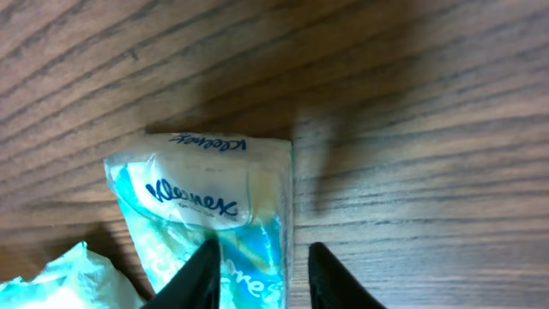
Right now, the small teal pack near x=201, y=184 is 36mm from the gripper tips.
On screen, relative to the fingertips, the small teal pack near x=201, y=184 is higher.
